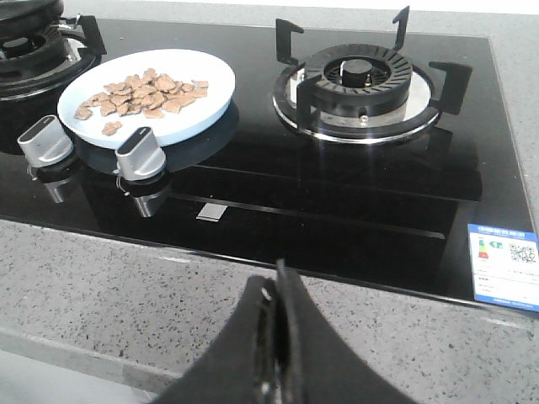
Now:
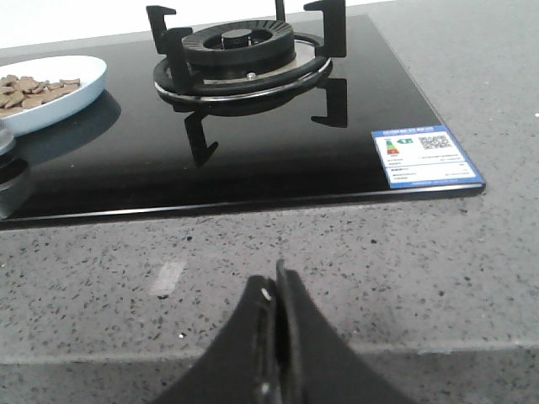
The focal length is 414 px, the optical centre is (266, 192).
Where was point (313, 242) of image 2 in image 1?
[402, 333]
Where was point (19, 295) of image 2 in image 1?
[183, 320]
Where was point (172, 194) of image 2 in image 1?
[291, 250]
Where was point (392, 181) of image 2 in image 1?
[476, 291]
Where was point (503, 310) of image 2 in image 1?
out of view
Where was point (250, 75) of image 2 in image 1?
[363, 118]
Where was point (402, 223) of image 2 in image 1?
[477, 333]
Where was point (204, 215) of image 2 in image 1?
[315, 278]
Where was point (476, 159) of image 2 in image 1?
out of view
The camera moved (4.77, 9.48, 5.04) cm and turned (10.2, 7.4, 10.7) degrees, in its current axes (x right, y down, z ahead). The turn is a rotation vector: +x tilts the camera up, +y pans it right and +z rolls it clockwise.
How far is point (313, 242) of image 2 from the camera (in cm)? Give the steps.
In image 1: (402, 333)
Lens distortion: small
Without the rotation = (402, 333) rotated by (-10.2, -7.4, -10.7) degrees = (384, 389)
Parallax in y = 389 - 242 = 147 px
Pixels from centre = 389 - 192 = 197 px
Depth = (focal length · move down - pixels from centre · move ahead) / parallax = (414 · 9.48 - 197 · 5.04) / 147 = (3924.72 - 992.88) / 147 = 2931.84 / 147 = 19.9 cm
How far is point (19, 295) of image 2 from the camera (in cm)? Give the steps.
In image 1: (183, 320)
Lens distortion: small
Without the rotation = (183, 320) rotated by (-10.2, -7.4, -10.7) degrees = (153, 433)
Parallax in y = 433 - 295 = 138 px
Pixels from centre = 433 - 192 = 241 px
Depth = (focal length · move down - pixels from centre · move ahead) / parallax = (414 · 9.48 - 241 · 5.04) / 138 = (3924.72 - 1214.64) / 138 = 2710.08 / 138 = 19.6 cm
